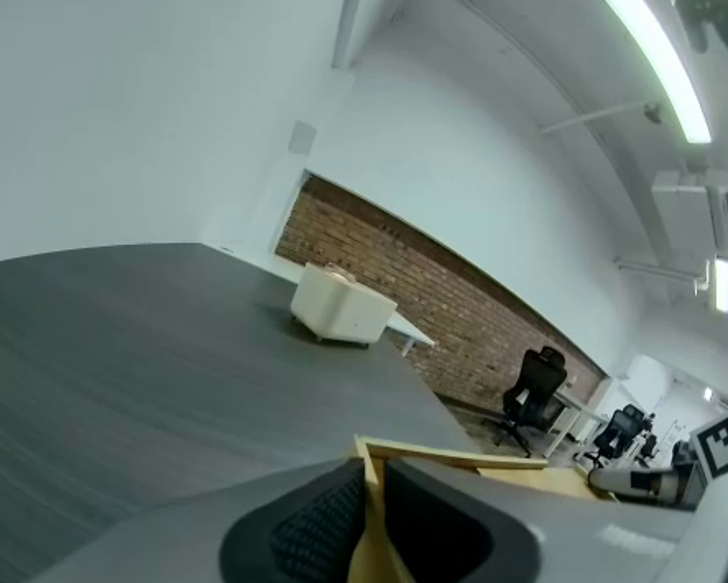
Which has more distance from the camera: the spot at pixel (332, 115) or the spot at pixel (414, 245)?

The spot at pixel (414, 245).

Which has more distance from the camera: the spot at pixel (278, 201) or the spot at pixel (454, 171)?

The spot at pixel (454, 171).

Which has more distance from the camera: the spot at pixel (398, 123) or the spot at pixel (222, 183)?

The spot at pixel (398, 123).

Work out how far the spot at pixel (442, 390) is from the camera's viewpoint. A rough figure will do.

8ft.

